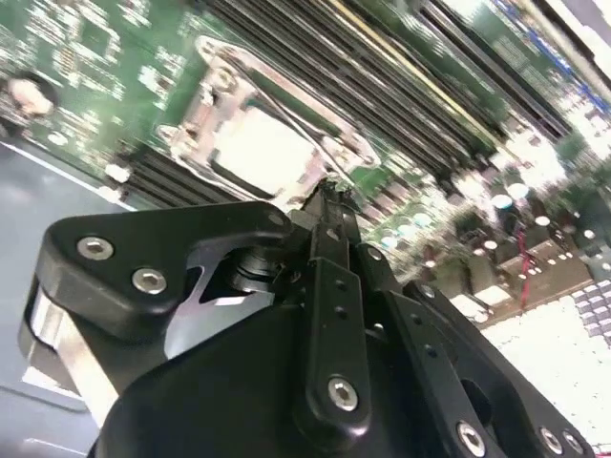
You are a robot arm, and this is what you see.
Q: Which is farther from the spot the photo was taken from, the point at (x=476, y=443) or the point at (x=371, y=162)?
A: point at (x=371, y=162)
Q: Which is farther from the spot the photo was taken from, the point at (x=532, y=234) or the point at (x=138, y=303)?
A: point at (x=532, y=234)
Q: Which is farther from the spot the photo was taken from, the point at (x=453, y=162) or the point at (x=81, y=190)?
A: point at (x=81, y=190)
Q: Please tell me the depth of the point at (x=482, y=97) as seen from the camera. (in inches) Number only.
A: 6.5
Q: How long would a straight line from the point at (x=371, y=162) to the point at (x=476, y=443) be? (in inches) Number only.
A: 6.0
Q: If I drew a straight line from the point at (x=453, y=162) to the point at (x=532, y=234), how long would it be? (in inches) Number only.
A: 2.6
